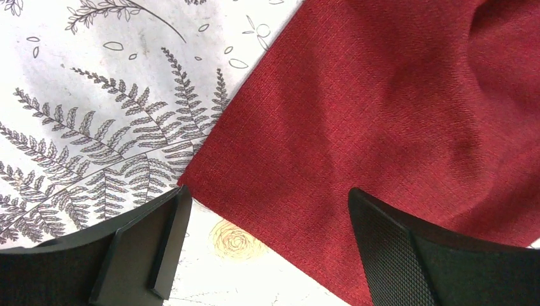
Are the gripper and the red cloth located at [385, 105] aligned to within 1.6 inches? Nope
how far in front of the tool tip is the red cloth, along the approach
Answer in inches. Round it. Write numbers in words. Two inches
